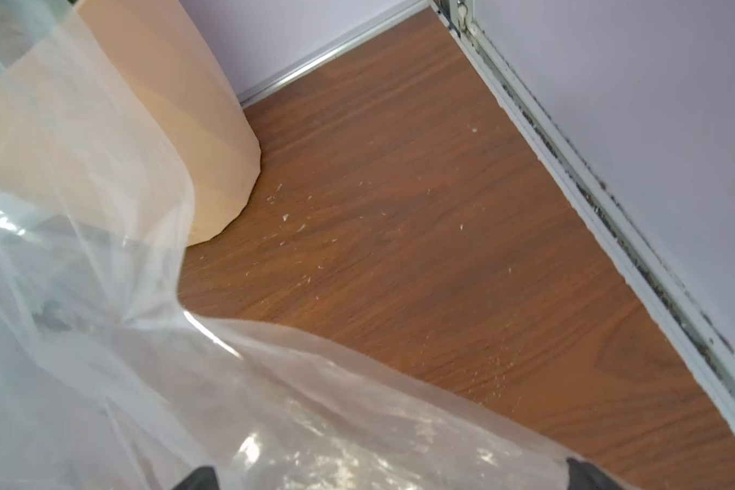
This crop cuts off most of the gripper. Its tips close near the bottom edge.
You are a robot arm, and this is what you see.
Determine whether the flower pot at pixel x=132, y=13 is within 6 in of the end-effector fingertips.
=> no
